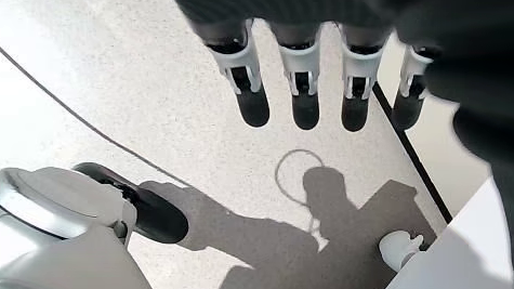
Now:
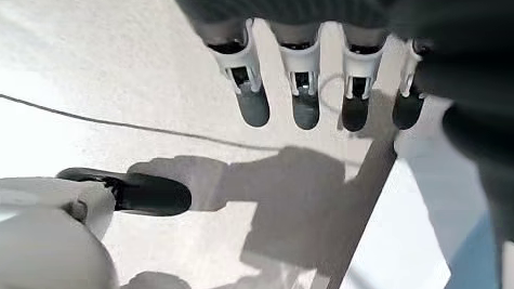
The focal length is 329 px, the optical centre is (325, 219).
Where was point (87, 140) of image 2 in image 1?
[116, 145]
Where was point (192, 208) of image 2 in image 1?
[182, 241]
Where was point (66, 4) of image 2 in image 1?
[159, 35]
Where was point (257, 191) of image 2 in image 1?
[248, 245]
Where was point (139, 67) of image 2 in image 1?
[195, 106]
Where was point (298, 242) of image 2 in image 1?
out of view
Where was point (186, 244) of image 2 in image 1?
[159, 272]
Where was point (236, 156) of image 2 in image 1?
[244, 208]
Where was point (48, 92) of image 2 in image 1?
[104, 93]
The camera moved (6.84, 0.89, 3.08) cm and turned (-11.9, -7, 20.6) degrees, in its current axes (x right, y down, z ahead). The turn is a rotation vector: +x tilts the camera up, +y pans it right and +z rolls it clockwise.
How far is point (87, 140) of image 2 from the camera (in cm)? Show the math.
In image 1: (116, 145)
Lens distortion: small
Without the rotation = (116, 145) rotated by (11.9, 7, -20.6) degrees = (137, 150)
Parallax in x = 137 - 87 = 50 px
Pixels from centre = 137 - 325 = -188 px
Depth = (focal length * move right - pixels from centre * move ahead) / parallax = (329 * 6.84 - (-188) * 3.08) / 50 = (2250.36 - (-579.04)) / 50 = 2829.4 / 50 = 56.6 cm
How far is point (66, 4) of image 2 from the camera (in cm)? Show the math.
In image 1: (159, 35)
Lens distortion: small
Without the rotation = (159, 35) rotated by (11.9, 7, -20.6) degrees = (121, 23)
Parallax in x = 121 - 66 = 55 px
Pixels from centre = 121 - 325 = -204 px
Depth = (focal length * move right - pixels from centre * move ahead) / parallax = (329 * 6.84 - (-204) * 3.08) / 55 = (2250.36 - (-628.32)) / 55 = 2878.68 / 55 = 52.3 cm
